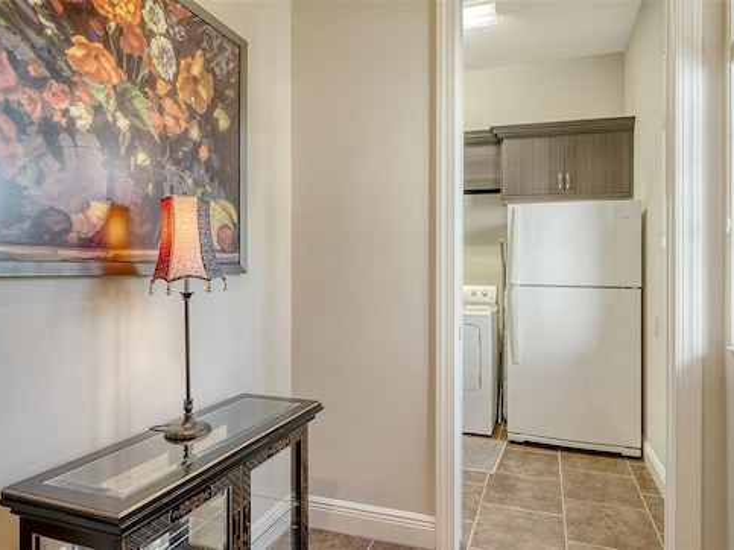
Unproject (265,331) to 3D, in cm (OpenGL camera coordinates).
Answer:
(-46, -26, -208)

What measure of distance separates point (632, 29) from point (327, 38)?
245 cm

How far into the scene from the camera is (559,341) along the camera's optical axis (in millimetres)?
3122

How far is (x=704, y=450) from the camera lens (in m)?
1.60

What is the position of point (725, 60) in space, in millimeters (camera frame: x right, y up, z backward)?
(1331, 798, -1558)

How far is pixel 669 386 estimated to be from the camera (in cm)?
169

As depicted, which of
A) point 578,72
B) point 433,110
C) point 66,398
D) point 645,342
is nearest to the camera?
point 66,398

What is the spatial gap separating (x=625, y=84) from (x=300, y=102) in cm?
282

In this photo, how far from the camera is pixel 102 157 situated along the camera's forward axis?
1316mm

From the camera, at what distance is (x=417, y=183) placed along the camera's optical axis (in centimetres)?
202

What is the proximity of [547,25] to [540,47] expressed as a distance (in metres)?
0.35

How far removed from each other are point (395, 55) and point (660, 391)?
2.41 m

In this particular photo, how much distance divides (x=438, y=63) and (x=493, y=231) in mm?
2289

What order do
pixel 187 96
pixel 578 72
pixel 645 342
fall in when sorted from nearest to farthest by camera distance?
pixel 187 96 < pixel 645 342 < pixel 578 72

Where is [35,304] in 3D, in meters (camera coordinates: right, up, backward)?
(-0.83, -0.07, -1.18)

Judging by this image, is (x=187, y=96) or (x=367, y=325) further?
(x=367, y=325)

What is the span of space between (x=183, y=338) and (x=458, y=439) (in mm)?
1232

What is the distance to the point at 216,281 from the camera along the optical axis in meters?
1.80

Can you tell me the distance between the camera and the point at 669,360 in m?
1.69

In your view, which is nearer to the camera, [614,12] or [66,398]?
[66,398]

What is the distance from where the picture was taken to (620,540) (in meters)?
2.05

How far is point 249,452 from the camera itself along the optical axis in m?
1.31

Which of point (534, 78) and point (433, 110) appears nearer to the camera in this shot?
point (433, 110)
